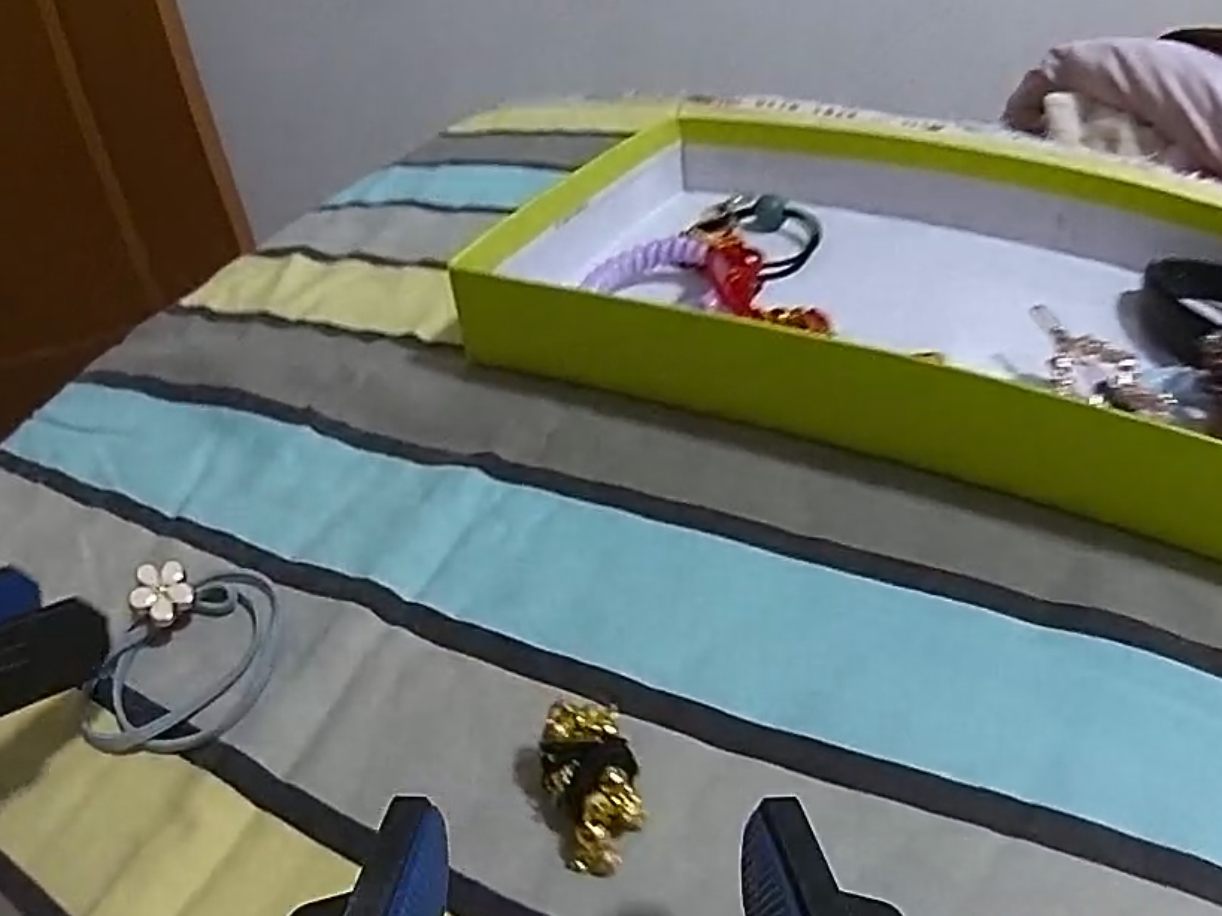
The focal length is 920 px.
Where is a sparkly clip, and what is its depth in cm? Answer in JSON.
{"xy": [590, 767], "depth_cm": 16.1}
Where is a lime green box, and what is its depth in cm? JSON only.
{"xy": [954, 236], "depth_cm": 30.1}
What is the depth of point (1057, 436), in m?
0.186
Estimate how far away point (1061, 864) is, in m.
0.142
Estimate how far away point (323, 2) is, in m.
1.056
